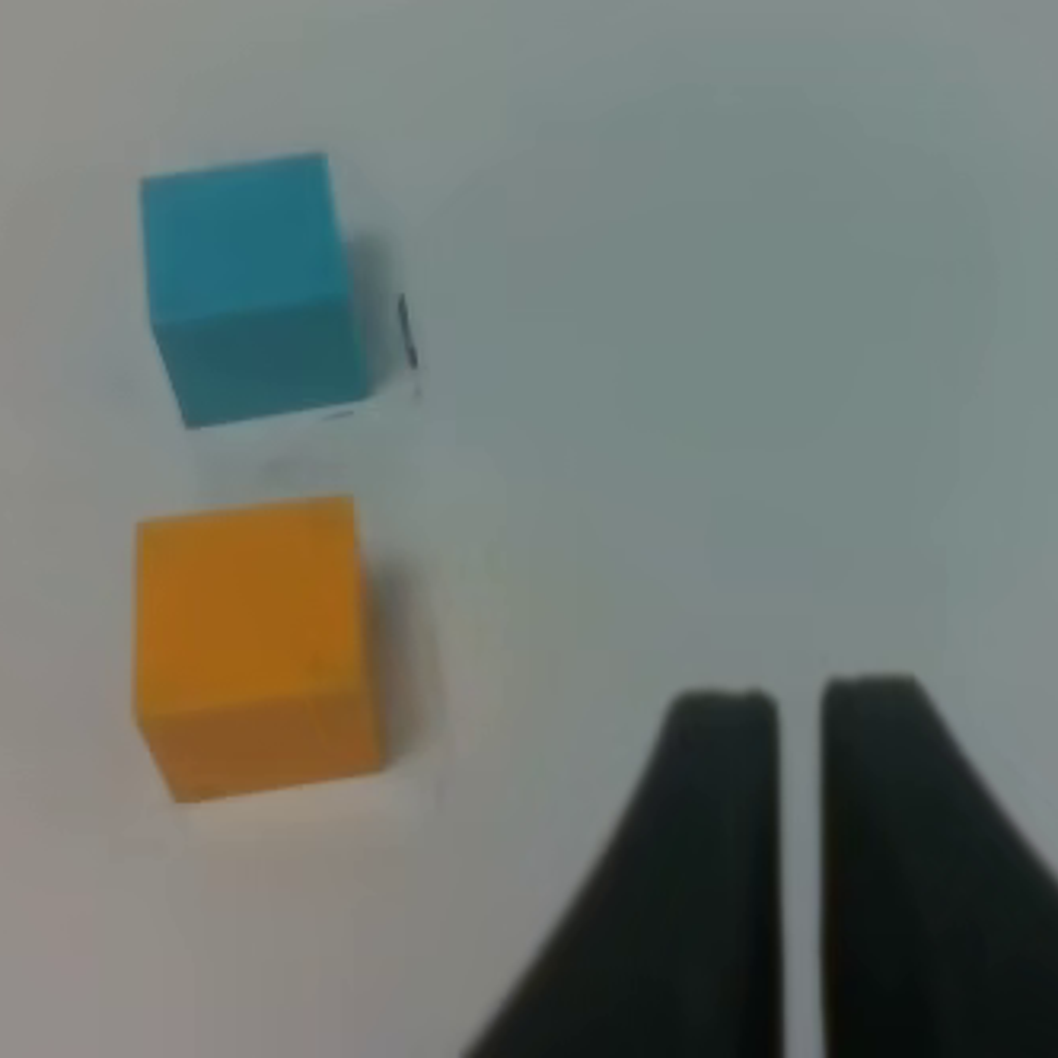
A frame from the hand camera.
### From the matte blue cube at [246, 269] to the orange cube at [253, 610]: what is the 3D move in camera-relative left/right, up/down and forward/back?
12 mm right; 63 mm down; 46 mm back

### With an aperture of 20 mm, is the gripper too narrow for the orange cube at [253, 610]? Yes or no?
yes

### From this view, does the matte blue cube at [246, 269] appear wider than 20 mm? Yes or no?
yes

